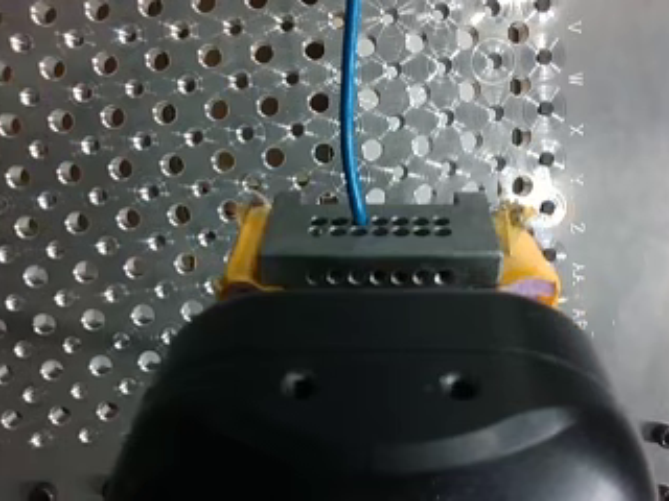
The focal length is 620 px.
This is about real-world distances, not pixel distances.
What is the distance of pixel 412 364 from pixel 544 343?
0.018 metres

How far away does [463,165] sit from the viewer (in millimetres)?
254

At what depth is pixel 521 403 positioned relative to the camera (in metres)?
0.069

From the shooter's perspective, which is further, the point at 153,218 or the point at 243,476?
the point at 153,218

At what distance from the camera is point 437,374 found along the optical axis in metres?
0.073

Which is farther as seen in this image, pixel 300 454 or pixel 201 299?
pixel 201 299

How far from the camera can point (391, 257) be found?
0.359 ft

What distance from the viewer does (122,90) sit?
24.8 centimetres

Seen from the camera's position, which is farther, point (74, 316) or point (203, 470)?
point (74, 316)

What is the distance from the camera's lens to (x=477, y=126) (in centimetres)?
25.1

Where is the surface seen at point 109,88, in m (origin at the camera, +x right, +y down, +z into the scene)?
(-0.087, -0.063, 0.248)

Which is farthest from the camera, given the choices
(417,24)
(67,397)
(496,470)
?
(67,397)

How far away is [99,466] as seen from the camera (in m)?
0.272

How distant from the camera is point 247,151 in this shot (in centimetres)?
25.2

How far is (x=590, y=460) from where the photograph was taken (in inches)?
2.67

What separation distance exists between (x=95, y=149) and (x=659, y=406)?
0.857 feet

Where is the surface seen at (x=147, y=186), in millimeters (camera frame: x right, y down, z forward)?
(-74, -25, 254)

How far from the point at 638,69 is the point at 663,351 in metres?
0.120

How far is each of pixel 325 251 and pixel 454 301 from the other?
0.102 feet

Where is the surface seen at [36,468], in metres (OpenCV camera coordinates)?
(-0.126, 0.093, 0.272)

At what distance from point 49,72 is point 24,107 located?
1.7cm

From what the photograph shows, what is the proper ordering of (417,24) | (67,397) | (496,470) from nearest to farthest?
1. (496,470)
2. (417,24)
3. (67,397)

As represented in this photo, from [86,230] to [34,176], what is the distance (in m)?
0.028
